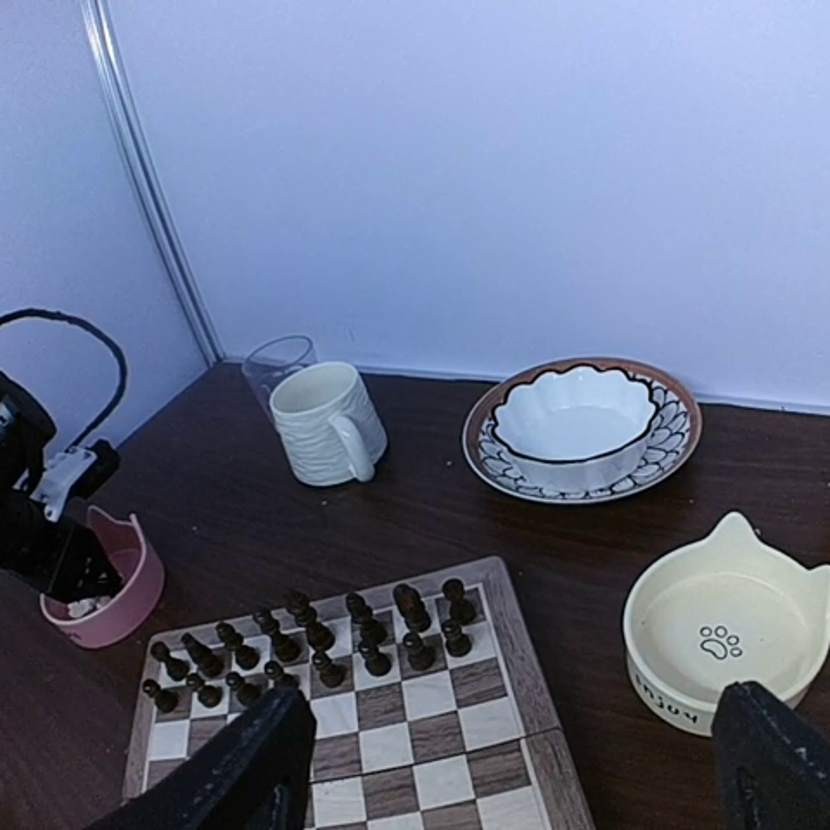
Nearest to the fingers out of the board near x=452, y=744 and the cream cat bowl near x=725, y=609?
The board.

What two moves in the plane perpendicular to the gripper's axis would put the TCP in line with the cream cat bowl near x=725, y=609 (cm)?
Right by 14.2 centimeters, down by 17.3 centimeters.

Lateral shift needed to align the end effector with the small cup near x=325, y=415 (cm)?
Left by 16.1 centimeters.

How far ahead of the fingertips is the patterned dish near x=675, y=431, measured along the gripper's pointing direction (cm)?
36.5 centimeters.

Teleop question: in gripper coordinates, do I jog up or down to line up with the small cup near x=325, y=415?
Down.

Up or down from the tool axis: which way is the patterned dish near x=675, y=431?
Down.

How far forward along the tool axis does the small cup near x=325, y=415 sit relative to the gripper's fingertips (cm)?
39.6 centimeters.

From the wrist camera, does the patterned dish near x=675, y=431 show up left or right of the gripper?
Right.

